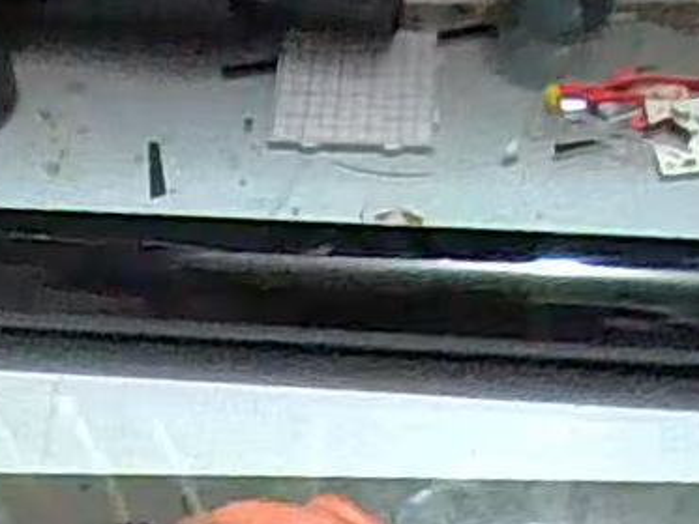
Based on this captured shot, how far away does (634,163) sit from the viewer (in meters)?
1.075

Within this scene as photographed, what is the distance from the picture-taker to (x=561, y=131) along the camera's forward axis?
42.75 inches

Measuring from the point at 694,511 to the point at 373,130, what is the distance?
43.0 centimetres

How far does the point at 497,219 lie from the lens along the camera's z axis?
3.455ft

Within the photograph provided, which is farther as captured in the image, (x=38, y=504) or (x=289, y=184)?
(x=289, y=184)

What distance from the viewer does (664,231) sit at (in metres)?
1.057

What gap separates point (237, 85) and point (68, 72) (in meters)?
0.156

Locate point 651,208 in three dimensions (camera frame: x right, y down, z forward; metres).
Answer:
(0.260, -0.046, 1.060)

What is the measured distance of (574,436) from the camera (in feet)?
2.926

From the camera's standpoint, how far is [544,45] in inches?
43.99

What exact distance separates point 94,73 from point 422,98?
305 millimetres

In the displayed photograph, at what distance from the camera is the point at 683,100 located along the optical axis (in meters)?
1.095

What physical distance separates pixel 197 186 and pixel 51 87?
179 mm

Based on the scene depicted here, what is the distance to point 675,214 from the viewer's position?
1058mm

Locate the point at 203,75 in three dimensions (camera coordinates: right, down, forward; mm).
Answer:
(-137, -174, 1134)

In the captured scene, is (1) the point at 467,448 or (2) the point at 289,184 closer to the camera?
(1) the point at 467,448

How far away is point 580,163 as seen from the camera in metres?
1.074

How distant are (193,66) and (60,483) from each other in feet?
1.388

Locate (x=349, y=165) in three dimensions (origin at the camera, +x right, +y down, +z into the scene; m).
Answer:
(0.000, -0.085, 1.076)

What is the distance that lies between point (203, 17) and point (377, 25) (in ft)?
0.531
